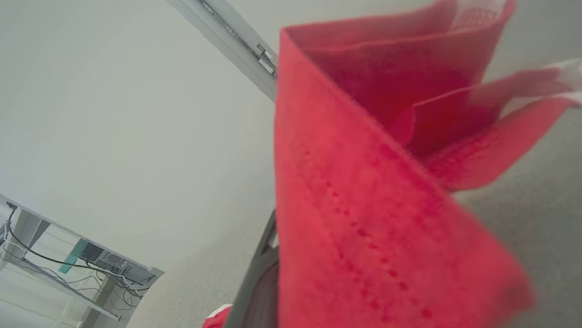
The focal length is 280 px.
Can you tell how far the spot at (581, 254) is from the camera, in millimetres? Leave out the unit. 117
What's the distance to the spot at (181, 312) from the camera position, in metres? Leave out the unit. 0.410
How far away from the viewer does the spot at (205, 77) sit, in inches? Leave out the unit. 22.3
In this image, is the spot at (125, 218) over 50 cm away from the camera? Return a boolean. True
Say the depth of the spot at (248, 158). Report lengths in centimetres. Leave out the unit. 70.1
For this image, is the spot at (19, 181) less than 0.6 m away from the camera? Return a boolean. False
